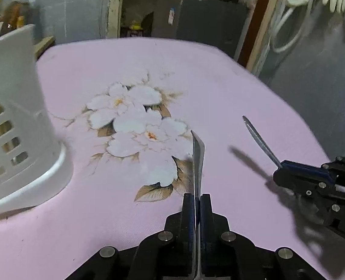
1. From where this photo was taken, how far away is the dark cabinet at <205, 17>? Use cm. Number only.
93.9
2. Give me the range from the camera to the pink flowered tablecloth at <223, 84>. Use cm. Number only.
30.2
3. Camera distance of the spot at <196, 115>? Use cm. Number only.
23.2
